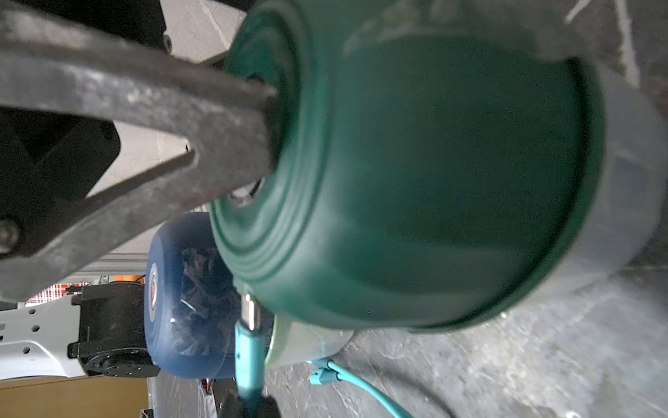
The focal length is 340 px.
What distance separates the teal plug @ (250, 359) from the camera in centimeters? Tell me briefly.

Close to 8.1 cm.

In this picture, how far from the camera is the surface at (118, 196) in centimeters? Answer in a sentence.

I'd estimate 6.2 cm.

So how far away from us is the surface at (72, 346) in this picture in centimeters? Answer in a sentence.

The surface at (72, 346) sits about 27.4 cm away.

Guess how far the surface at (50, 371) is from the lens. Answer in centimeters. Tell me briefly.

27.3 cm from the camera.

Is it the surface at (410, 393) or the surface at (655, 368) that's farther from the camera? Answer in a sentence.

The surface at (410, 393) is further away.

